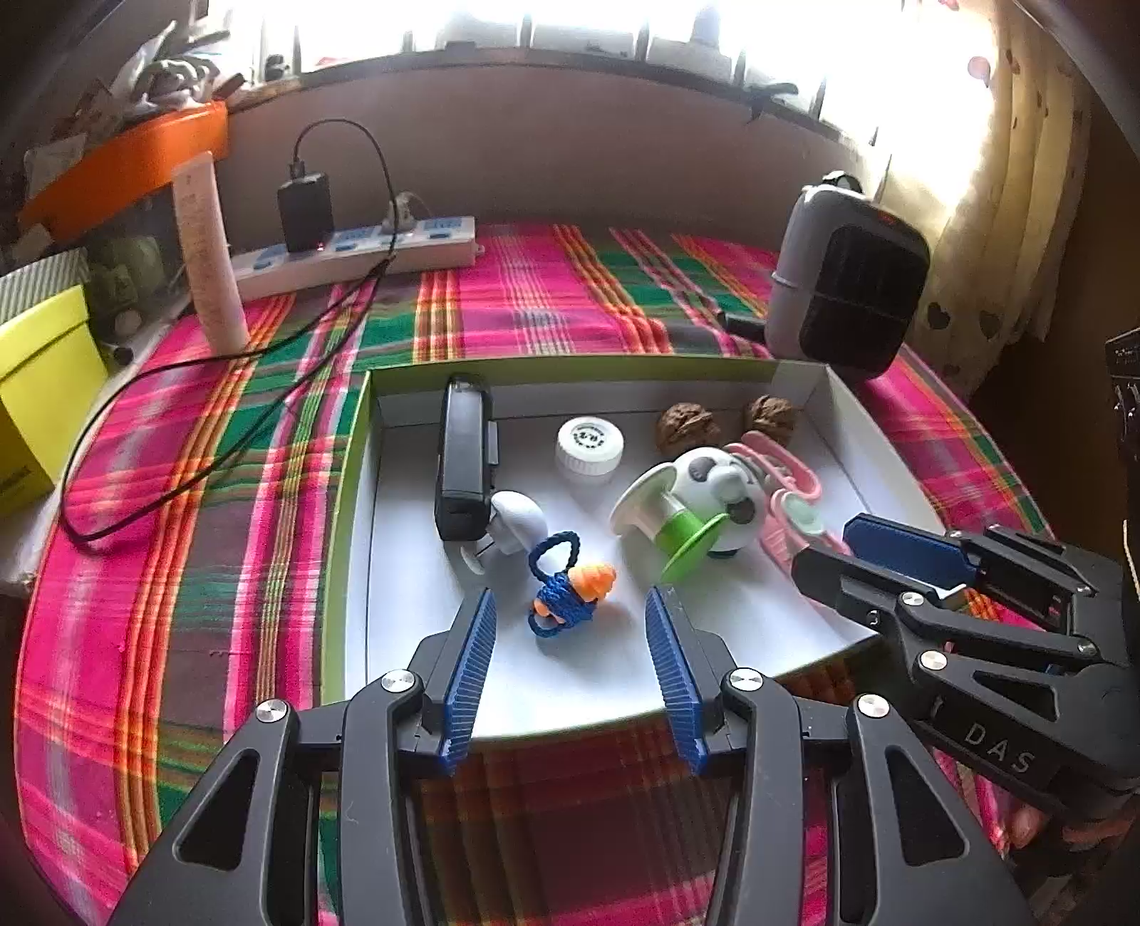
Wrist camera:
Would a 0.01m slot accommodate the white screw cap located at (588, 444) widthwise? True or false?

False

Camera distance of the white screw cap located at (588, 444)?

~0.172m

